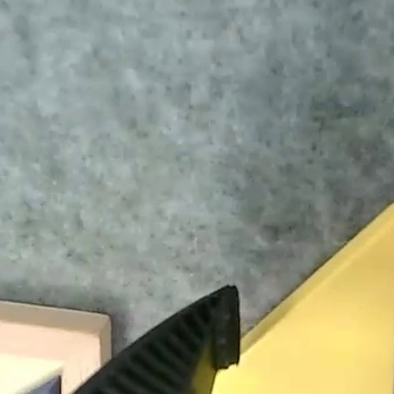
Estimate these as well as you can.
[request] Tell me the distance from the viewpoint to the carpet at (185, 85). Answer in cm.
[reply] 11.4 centimetres, roughly.
[request] how far away is the wooden tray at (15, 317) from the camera in this shot
Answer in cm.
[reply] It's about 12.8 centimetres away.
[request] how far away is the yellow triangle at (336, 386) from the camera in this shot
Answer in cm.
[reply] Maybe 12.7 centimetres.
[request] what is distance between the carpet at (185, 85) and the wooden tray at (15, 317)
Answer in cm.
[reply] Best guess: 6.8 centimetres.
[request] What's the camera depth reading for the surface at (227, 263)? Answer in cm.
[reply] That's 12.4 centimetres.
[request] Give me the depth of the surface at (60, 368). Answer in cm.
[reply] Maybe 13.9 centimetres.
[request] How far is the yellow triangle at (336, 386) away from the surface at (108, 321)? Answer in cm.
[reply] About 6.0 centimetres apart.
